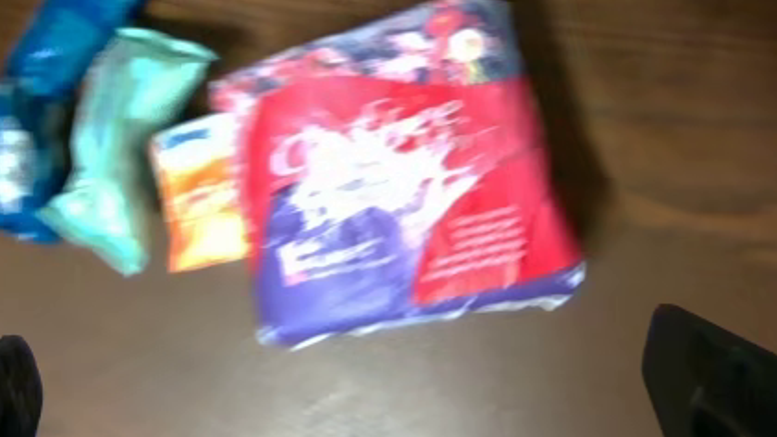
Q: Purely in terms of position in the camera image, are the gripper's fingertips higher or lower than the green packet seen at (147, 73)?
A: lower
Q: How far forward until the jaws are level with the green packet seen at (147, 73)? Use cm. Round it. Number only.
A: 21
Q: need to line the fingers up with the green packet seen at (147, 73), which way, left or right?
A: left
